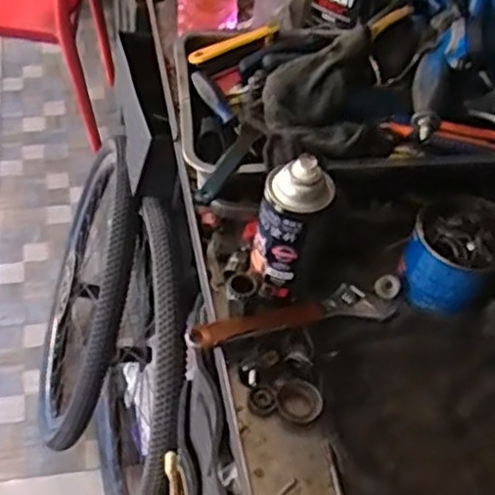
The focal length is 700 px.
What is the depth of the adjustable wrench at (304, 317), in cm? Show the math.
Edge pixels: (190, 331), (396, 298)
Real size across the view ~ 21.6 cm
Size in pixels = sqrt((396 - 190)**2 + (331 - 298)**2) = 209 px
Depth = focal length * real size / size in pixels = 700 * 21.6 / 209 = 72.3 cm
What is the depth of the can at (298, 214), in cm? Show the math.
Edge pixels: (309, 154), (276, 288)
Real size across the view ~ 13.2 cm
Size in pixels = sqrt((309 - 276)**2 + (288 - 154)**2) = 138 px
Depth = focal length * real size / size in pixels = 700 * 13.2 / 138 = 67.0 cm
